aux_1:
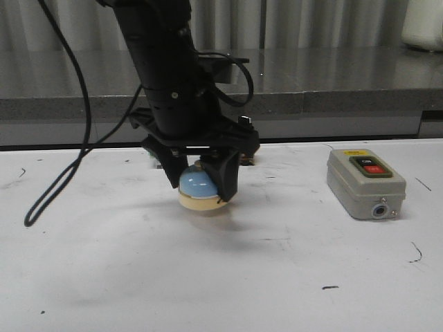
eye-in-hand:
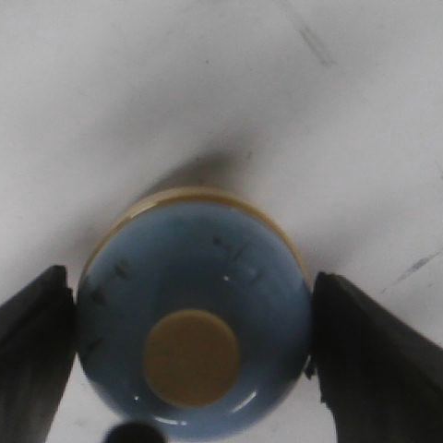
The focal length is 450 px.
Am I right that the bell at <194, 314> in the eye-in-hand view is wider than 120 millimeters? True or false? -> false
